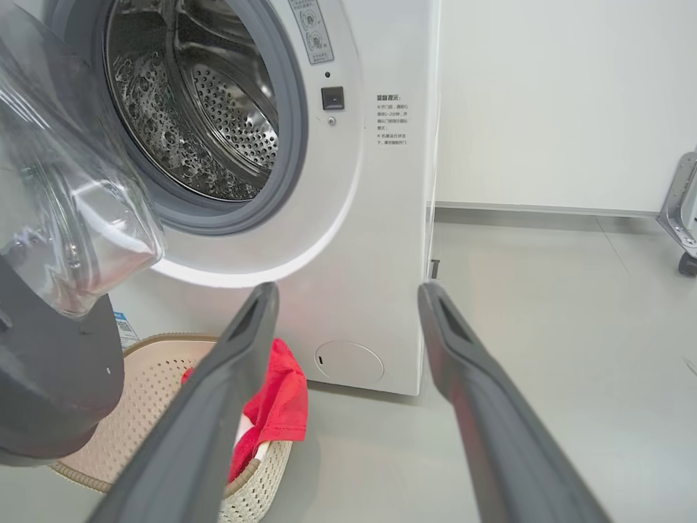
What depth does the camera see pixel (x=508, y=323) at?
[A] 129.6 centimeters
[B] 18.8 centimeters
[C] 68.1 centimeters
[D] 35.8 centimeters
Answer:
C
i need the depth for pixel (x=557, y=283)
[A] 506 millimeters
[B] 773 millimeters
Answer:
B
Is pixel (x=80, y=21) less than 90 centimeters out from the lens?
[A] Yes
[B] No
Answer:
A
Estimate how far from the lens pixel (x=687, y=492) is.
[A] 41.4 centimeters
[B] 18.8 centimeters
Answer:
A
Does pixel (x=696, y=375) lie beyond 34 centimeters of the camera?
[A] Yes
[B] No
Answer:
A
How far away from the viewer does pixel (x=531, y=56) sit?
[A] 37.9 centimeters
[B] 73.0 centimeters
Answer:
B
